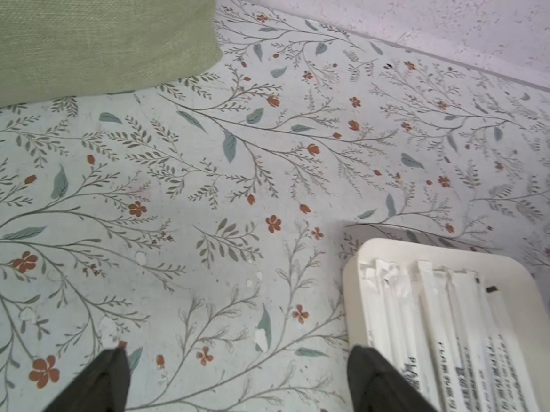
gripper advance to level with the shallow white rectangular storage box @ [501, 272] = 17.6 cm
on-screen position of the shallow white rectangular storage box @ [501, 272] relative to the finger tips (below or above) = above
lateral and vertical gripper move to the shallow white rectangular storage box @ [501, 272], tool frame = 24.5 cm to the right, 12.1 cm down
